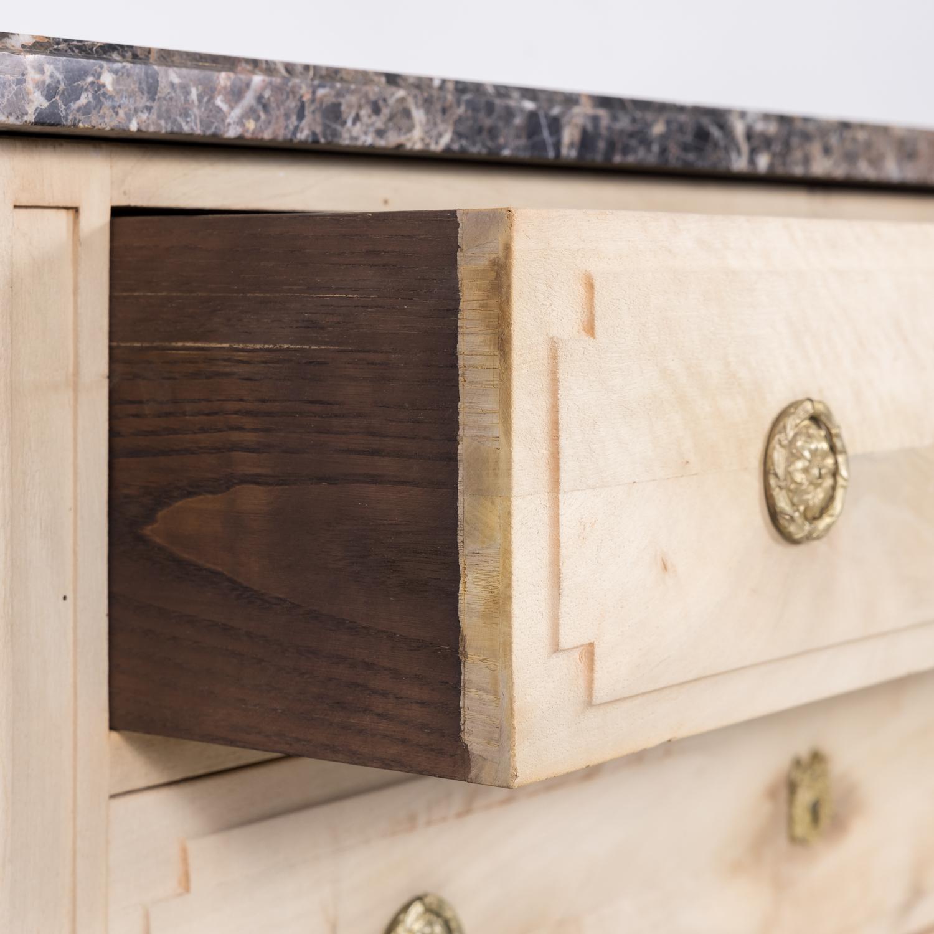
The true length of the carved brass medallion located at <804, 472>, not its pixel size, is 5.3 cm.
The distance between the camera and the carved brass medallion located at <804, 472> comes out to 74.6 cm.
